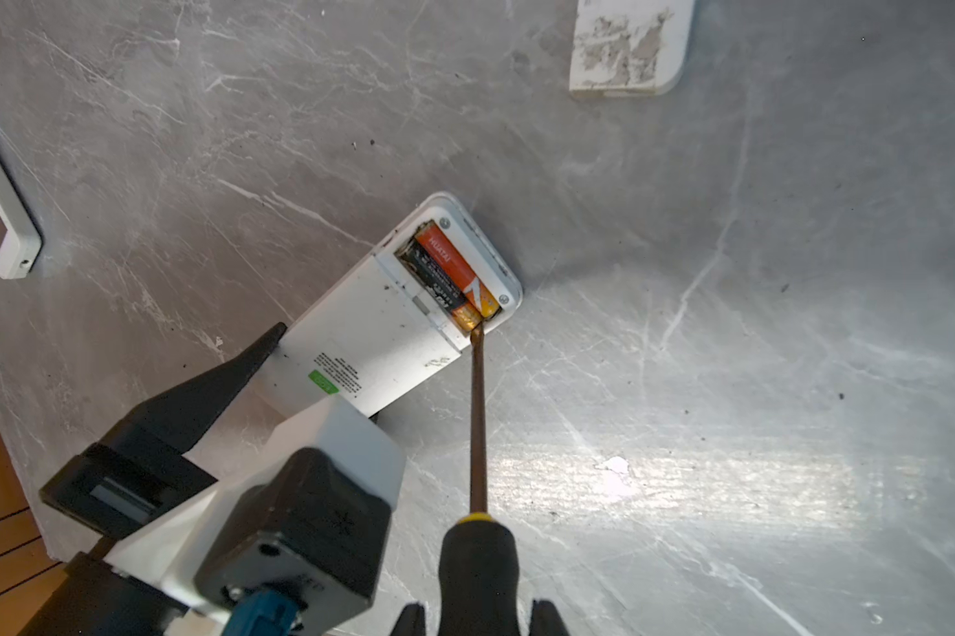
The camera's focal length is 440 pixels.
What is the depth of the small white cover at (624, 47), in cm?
13.8
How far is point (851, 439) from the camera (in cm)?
15.2
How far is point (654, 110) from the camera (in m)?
0.15
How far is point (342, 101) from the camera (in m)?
0.20
